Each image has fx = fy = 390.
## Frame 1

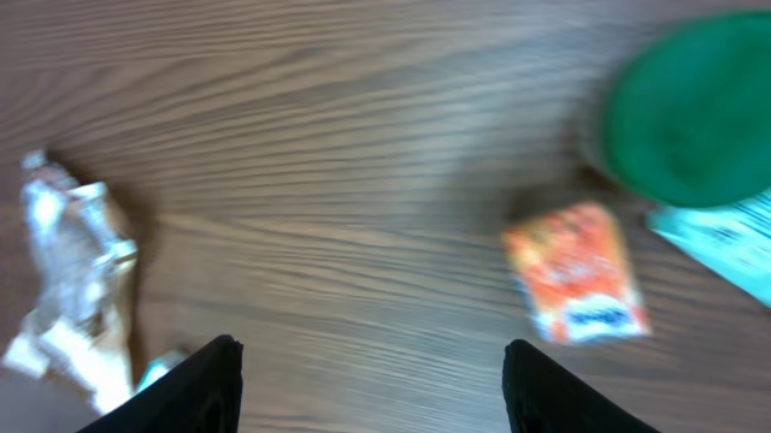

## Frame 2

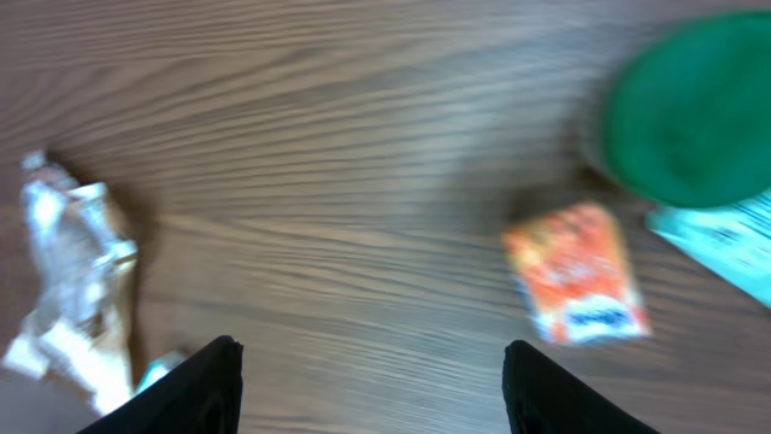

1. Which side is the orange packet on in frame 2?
Right
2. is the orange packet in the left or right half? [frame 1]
Right
